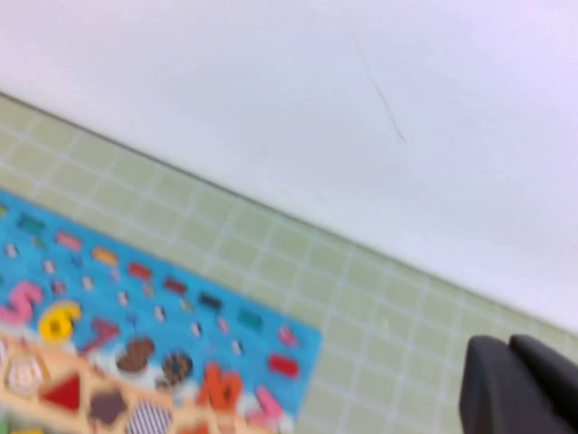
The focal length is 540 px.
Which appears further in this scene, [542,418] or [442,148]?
[442,148]

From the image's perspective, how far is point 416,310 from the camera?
0.619 m

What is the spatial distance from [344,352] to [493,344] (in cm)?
47.5

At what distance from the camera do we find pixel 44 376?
18.66 inches

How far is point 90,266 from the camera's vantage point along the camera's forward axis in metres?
0.532

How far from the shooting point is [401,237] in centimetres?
64.3

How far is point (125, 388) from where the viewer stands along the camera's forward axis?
1.602ft

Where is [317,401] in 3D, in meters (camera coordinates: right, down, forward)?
(0.035, 0.175, 0.536)

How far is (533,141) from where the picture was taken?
48.2 centimetres

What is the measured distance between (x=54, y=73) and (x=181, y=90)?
0.149 metres

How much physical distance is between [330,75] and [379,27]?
66 millimetres

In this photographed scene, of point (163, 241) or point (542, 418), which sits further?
point (163, 241)

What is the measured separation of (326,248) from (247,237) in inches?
3.64

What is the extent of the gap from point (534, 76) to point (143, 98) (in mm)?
376

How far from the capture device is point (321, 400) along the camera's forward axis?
0.538 meters

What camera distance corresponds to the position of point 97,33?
529 millimetres

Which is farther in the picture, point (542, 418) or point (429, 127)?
point (429, 127)

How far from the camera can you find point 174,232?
1.902ft

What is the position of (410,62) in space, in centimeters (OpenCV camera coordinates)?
(10.6, -13.3, 45.3)

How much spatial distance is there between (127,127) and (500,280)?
18.52 inches

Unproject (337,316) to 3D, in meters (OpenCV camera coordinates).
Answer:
(0.060, 0.101, 0.586)
